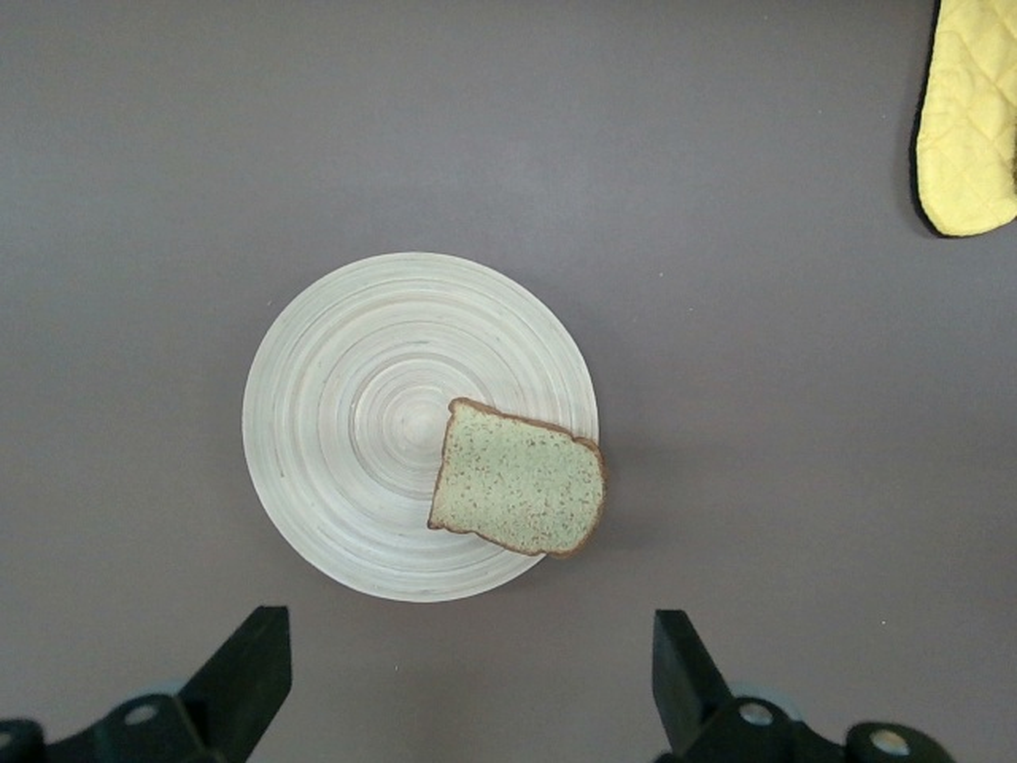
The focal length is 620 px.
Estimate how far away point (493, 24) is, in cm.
50.4
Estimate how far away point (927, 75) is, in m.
0.503
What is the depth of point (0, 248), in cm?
53.4
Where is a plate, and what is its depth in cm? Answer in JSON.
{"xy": [366, 358], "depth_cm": 53.2}
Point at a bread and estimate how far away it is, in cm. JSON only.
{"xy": [520, 484], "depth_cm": 51.0}
